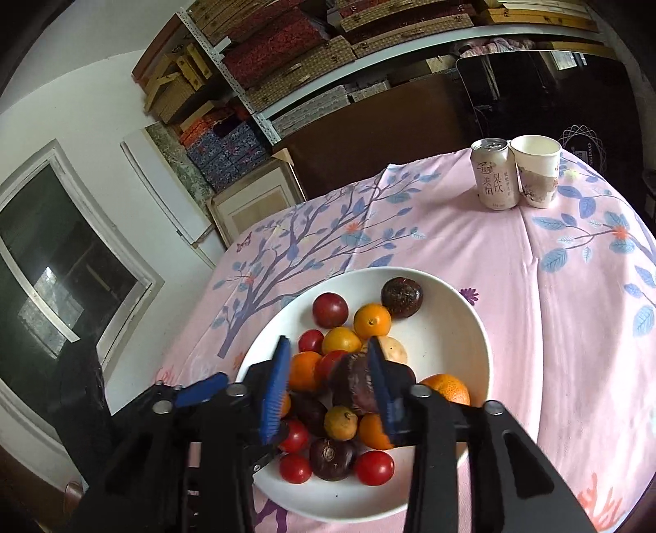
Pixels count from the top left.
<question>Does the surface at (227, 346) or the surface at (545, 296) sit farther from the camera?
a: the surface at (227, 346)
b: the surface at (545, 296)</question>
<answer>a</answer>
<question>The surface at (545, 296) and the surface at (133, 371): distance?
a: 57.4 cm
b: 91.7 cm
c: 146.5 cm</question>
<answer>c</answer>
<question>distance from the surface at (227, 346) to the surface at (273, 272)?
a: 9.0 cm
b: 28.5 cm
c: 50.8 cm
d: 16.0 cm</question>
<answer>d</answer>
<question>72 cm: is the surface at (162, 195) farther than that from the camera?
a: No
b: Yes</question>
<answer>b</answer>
<question>How far from the camera would you say the surface at (273, 272) is?
a: 46.0 cm
b: 79.9 cm</question>
<answer>a</answer>
<question>From this vantage point, how far off is the surface at (299, 285)?
a: 57.0 cm
b: 39.4 cm</question>
<answer>b</answer>
